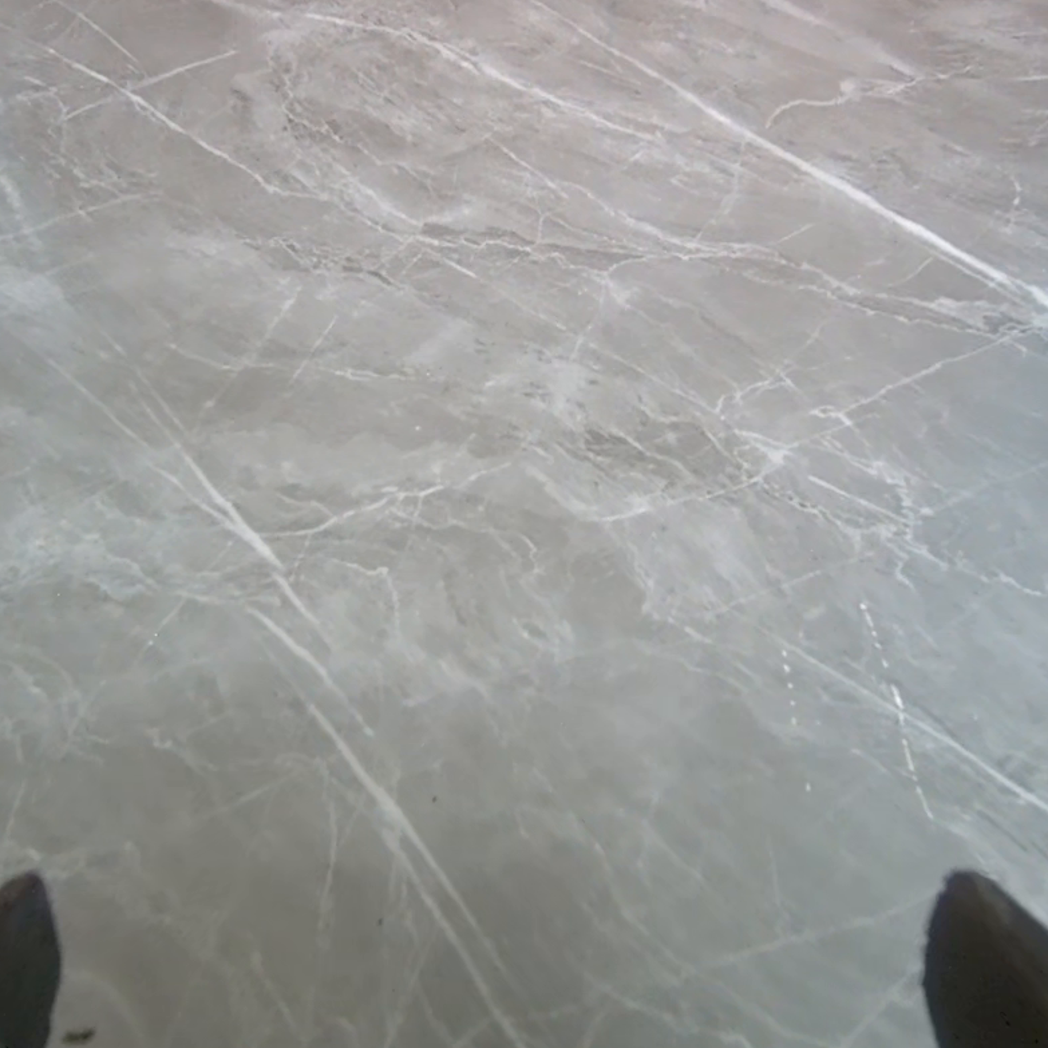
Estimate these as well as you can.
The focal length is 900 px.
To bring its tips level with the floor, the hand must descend six centimetres.
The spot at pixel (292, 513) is zero centimetres above the floor.
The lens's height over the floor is seventeen centimetres.
